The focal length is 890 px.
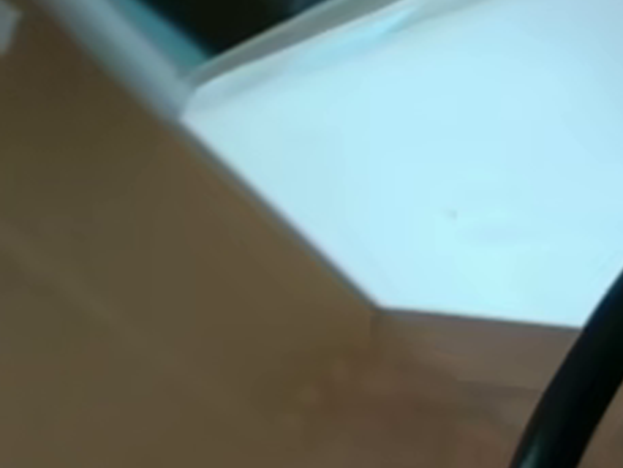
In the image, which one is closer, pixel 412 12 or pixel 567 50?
pixel 567 50

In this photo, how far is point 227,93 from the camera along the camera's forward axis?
36.66 inches

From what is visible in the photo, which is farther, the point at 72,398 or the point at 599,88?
the point at 72,398

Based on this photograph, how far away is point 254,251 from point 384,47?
488mm

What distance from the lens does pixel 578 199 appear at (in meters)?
0.65

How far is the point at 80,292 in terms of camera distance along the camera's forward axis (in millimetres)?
1021

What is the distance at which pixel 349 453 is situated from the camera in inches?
38.67

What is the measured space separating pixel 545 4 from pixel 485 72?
3.81 inches

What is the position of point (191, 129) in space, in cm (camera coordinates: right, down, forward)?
(-13.4, -12.1, 107.9)

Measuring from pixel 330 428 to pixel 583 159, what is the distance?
0.56 meters

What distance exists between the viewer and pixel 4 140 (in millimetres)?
997

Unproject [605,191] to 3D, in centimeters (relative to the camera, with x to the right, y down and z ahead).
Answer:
(21.3, -3.1, 61.9)

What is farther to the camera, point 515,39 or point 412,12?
point 412,12

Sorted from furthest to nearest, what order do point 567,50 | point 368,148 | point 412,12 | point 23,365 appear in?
point 23,365 > point 368,148 > point 412,12 > point 567,50

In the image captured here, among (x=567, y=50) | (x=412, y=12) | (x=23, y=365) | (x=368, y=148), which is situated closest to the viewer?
(x=567, y=50)

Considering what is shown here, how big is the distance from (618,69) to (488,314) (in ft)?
1.57

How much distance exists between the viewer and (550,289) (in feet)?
2.63

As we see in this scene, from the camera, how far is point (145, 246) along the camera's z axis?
105.3cm

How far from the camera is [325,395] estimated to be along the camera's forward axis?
44.04 inches

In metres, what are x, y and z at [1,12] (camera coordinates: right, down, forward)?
(-0.318, -0.230, 1.003)

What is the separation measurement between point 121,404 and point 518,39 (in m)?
0.67

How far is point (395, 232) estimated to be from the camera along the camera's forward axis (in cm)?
93.2

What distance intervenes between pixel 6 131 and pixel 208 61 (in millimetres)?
224
